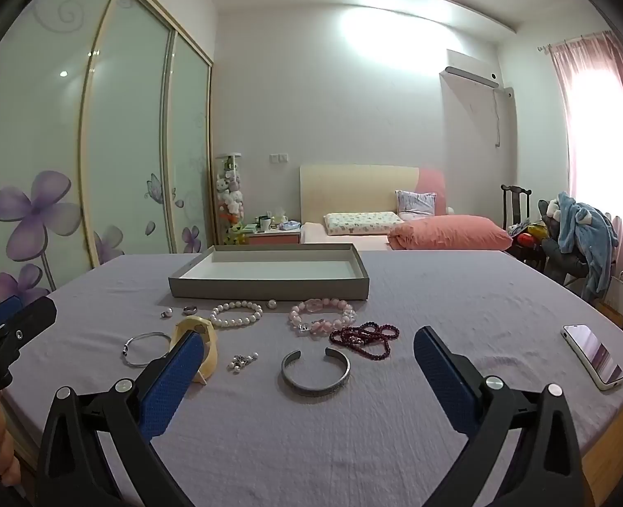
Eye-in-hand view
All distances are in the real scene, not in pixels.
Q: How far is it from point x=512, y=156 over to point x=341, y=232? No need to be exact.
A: 2.6 m or so.
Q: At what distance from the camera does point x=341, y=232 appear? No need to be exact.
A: Estimated at 2.0 m.
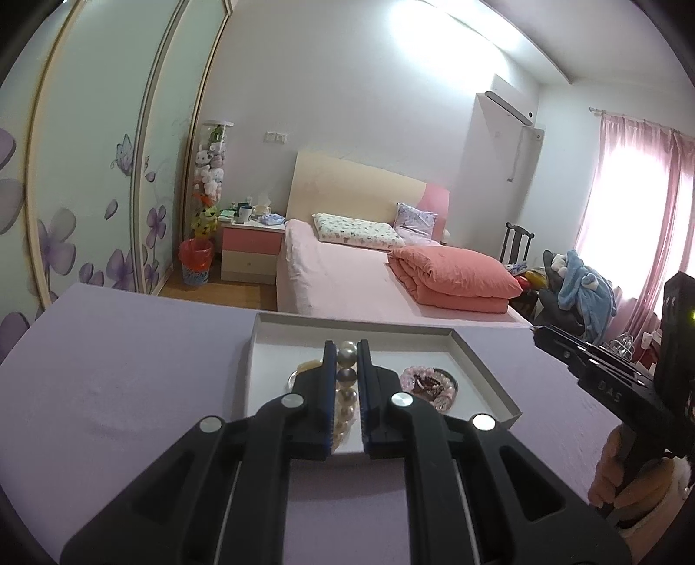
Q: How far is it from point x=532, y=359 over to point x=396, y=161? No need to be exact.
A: 2.1 m or so.
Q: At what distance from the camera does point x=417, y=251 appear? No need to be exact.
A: Estimated at 1.4 m.
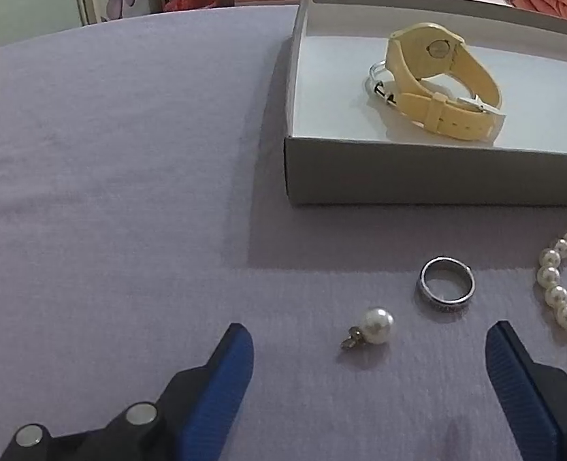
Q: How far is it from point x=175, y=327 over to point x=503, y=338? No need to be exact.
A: 0.1 m or so.
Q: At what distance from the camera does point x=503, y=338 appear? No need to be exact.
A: Estimated at 0.1 m.
